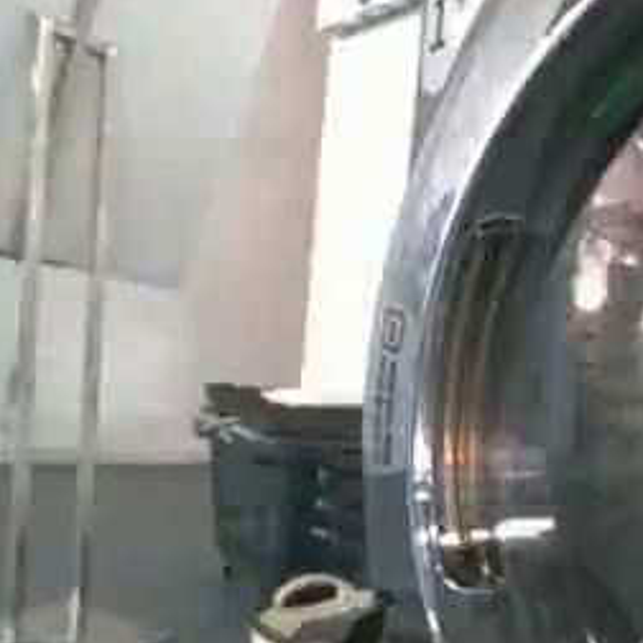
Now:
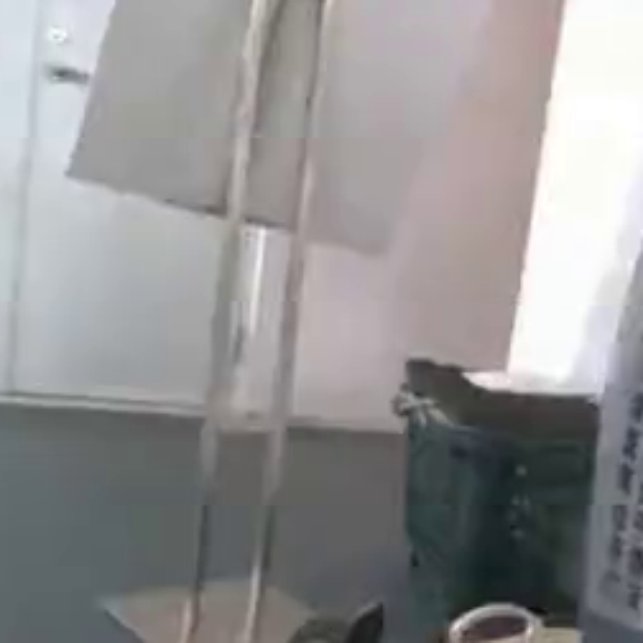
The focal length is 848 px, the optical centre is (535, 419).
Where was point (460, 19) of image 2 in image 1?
[236, 74]
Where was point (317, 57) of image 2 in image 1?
[103, 110]
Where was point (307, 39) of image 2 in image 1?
[92, 94]
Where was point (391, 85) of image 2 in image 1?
[175, 133]
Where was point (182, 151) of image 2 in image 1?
out of view
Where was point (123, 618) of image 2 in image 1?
out of view
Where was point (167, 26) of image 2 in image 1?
out of view
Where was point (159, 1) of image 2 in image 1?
out of view
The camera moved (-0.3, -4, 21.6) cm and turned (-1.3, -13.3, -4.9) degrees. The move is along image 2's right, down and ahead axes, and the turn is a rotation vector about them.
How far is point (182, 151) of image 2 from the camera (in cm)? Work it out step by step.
Same point in image 1: out of view, so can't triangulate
Depth: about 117.3 cm
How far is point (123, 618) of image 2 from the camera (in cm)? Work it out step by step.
Same point in image 1: out of view, so can't triangulate
Depth: about 130.2 cm
